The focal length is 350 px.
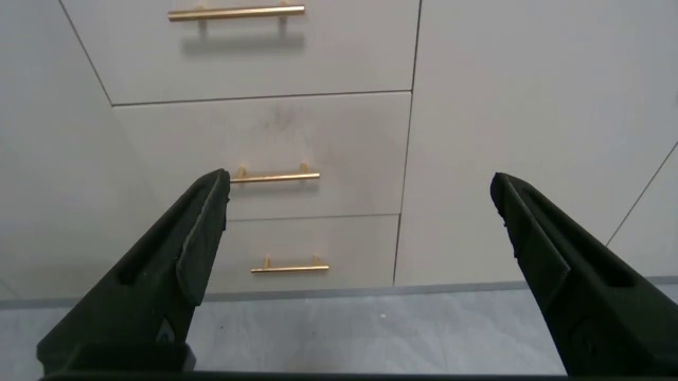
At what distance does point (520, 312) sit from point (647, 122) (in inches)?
17.66

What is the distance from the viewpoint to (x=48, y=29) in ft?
1.18

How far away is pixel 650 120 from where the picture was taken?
0.45 metres

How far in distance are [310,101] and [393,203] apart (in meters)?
0.22

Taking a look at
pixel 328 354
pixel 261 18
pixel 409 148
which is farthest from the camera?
pixel 328 354

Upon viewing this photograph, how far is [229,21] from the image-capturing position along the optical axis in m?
0.36

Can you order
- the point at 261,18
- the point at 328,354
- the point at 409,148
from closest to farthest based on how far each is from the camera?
the point at 261,18 < the point at 409,148 < the point at 328,354

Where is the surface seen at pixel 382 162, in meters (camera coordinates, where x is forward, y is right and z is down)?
(0.492, 0.065, -0.038)

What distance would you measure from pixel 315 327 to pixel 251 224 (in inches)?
11.92

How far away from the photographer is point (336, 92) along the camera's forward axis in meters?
0.42

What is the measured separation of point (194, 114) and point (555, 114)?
461mm

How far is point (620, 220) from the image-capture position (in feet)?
1.97

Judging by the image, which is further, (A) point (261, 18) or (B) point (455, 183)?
(B) point (455, 183)

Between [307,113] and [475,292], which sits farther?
[475,292]

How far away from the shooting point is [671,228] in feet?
2.03

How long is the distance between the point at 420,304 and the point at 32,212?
738mm

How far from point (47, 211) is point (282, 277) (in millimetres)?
410

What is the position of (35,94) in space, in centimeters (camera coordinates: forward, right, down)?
(41.0, -36.2, -11.3)

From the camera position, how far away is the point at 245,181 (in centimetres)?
49.1

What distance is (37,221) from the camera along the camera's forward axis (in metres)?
0.57

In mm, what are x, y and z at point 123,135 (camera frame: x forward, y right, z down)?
(453, -283, -70)

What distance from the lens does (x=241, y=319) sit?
768 mm

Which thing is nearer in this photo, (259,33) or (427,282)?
(259,33)
